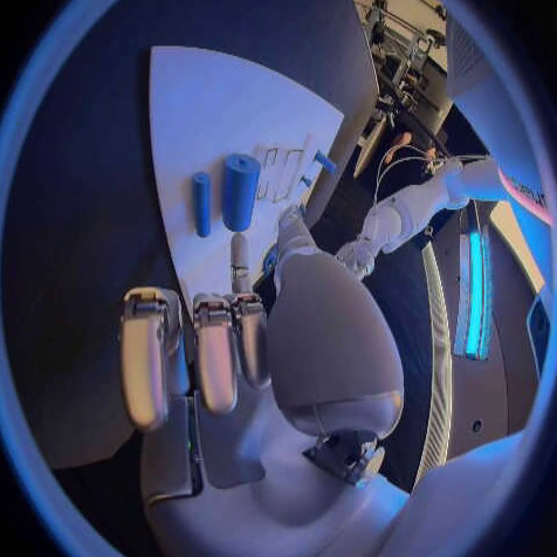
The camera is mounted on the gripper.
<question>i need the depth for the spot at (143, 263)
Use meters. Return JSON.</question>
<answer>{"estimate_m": 0.111}</answer>
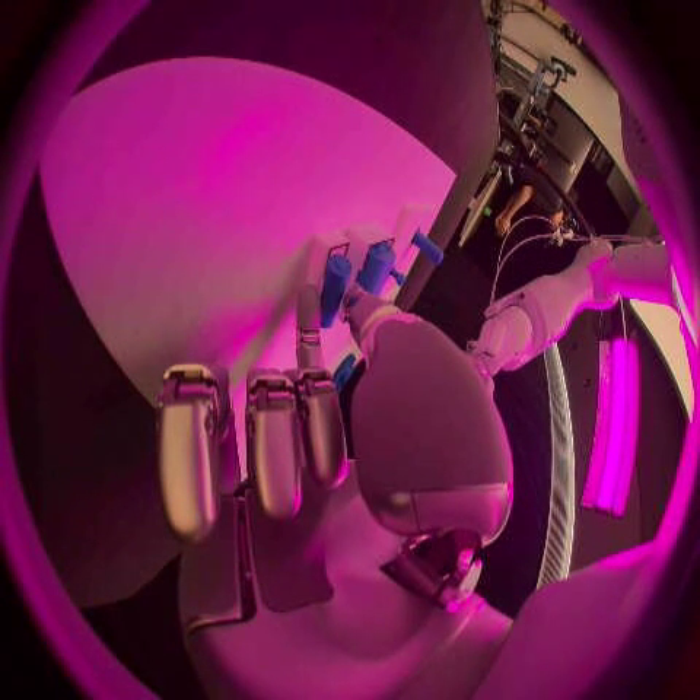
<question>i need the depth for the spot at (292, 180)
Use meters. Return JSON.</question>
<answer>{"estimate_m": 0.077}</answer>
